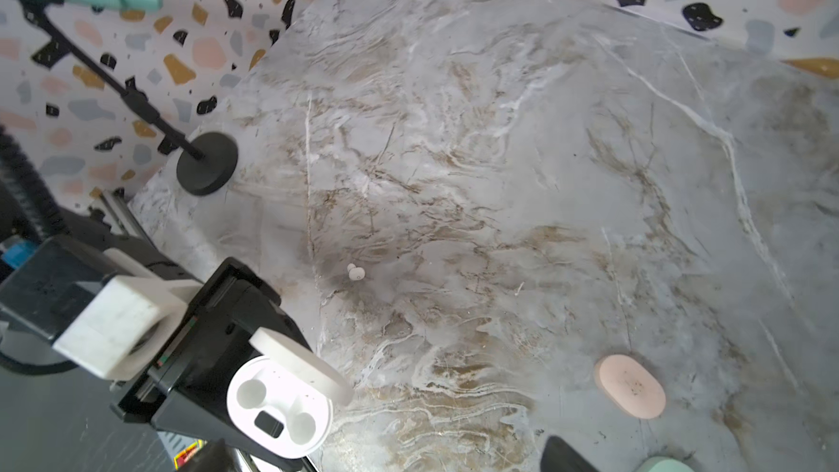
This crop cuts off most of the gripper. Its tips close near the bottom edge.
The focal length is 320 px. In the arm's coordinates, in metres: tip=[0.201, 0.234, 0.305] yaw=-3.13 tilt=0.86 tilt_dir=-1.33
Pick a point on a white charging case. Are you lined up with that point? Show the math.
White charging case: at (285, 384)
Where the gripper would land if lowered vertically: (450, 415)
Gap right in the image: about -0.074 m
Gap up in the image: about 0.023 m
Image right, in the arm's axes = (cos(yaw), sin(yaw)) = (cos(-3.13), sin(-3.13)) = (-1.000, -0.012)
Image up, in the arm's axes = (-sin(yaw), cos(yaw)) = (0.012, -1.000)
Move = gap right * image right + gap up * image up = -0.074 * (-1.000, -0.012) + 0.023 * (0.012, -1.000) = (0.074, -0.022) m
Goal = tip + move = (0.201, 0.234) + (0.074, -0.022) = (0.275, 0.212) m
Length of the move = sqrt(0.074^2 + (-0.022)^2) = 0.077 m
Lined up (within 0.02 m)? 0.077 >= 0.02, so no
